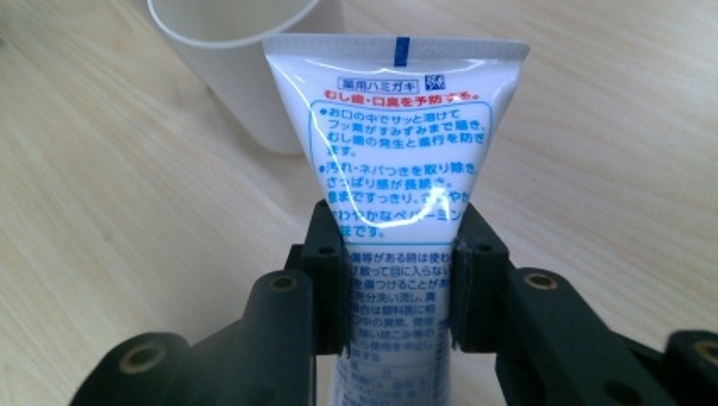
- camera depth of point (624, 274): 0.18 meters
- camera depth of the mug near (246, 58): 0.13 meters
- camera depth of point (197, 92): 0.25 meters
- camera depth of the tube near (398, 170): 0.08 meters
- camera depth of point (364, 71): 0.08 meters
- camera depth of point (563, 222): 0.19 meters
